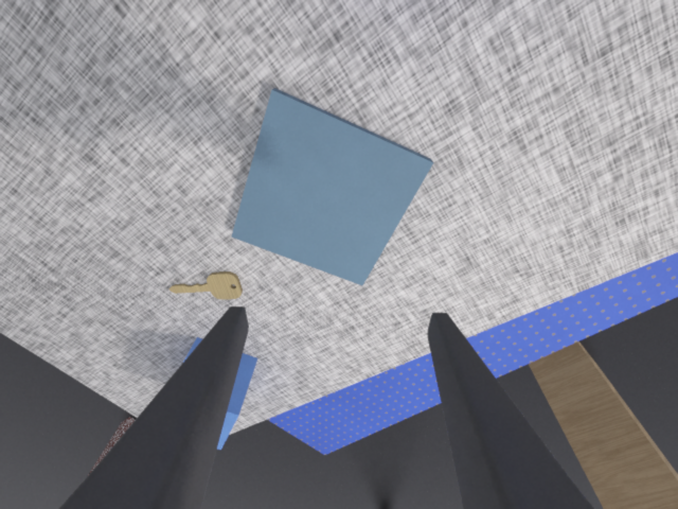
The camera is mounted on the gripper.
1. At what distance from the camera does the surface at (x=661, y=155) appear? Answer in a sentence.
Relative to the camera, the surface at (x=661, y=155) sits at a depth of 16.7 cm.
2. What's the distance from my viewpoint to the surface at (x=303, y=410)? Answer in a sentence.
From where the picture was taken, the surface at (x=303, y=410) is about 30.0 cm away.
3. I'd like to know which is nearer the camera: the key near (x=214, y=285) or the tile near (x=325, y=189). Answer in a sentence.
Of the key near (x=214, y=285) and the tile near (x=325, y=189), the lower depth value goes to the tile.
